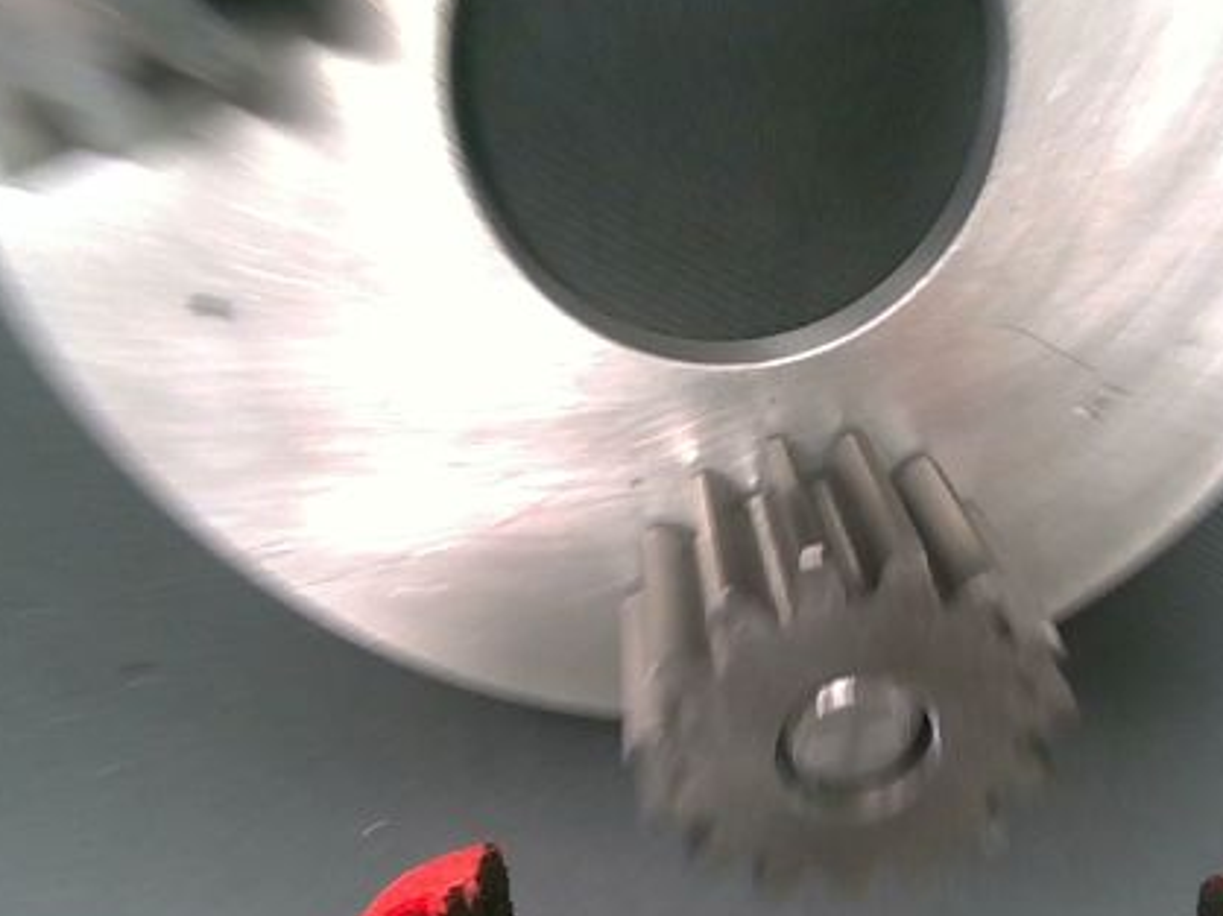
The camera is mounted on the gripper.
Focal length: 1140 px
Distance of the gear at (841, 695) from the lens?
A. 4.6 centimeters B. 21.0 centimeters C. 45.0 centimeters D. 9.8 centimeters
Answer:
D. 9.8 centimeters
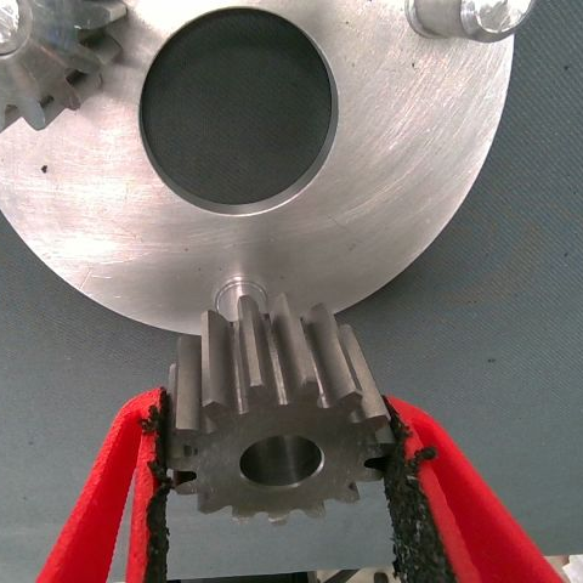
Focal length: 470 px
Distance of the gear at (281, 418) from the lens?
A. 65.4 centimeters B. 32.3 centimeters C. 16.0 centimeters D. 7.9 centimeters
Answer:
D. 7.9 centimeters
